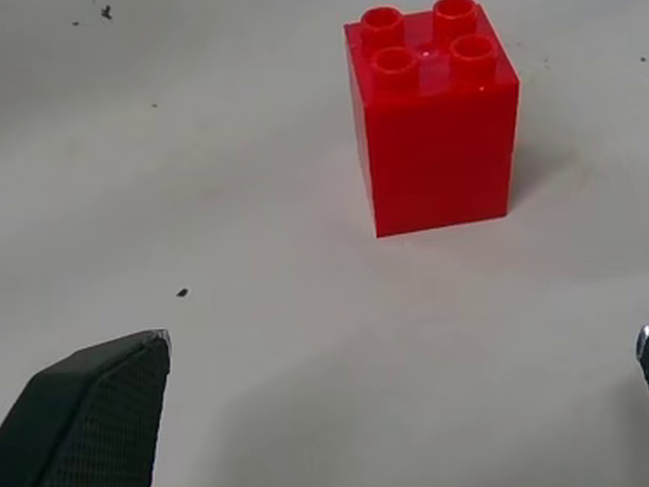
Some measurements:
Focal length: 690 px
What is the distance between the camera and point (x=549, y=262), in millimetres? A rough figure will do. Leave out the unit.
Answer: 141
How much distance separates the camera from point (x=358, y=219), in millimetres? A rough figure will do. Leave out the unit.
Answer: 157
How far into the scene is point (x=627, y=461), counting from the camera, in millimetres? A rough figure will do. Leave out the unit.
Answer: 108
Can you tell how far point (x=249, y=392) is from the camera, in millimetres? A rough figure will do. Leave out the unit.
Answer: 128
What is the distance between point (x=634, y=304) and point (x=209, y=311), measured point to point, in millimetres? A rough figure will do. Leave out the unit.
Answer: 86
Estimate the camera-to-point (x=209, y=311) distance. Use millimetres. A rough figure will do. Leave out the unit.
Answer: 144
